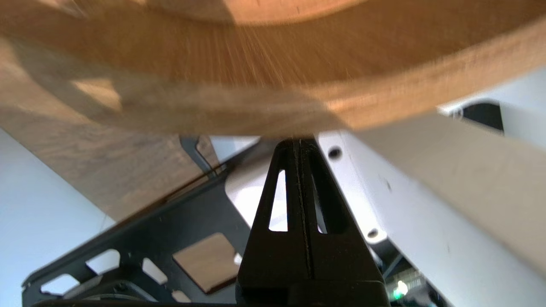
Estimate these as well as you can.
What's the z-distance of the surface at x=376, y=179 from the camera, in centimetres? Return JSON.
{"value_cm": 18.2}
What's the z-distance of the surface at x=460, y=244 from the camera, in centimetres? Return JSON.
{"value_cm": 11.2}
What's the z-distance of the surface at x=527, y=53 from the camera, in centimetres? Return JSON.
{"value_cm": 9.7}
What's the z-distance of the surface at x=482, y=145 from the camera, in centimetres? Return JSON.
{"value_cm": 12.3}
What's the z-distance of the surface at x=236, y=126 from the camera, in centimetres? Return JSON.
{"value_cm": 9.0}
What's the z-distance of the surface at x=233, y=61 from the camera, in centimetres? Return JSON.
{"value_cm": 10.9}
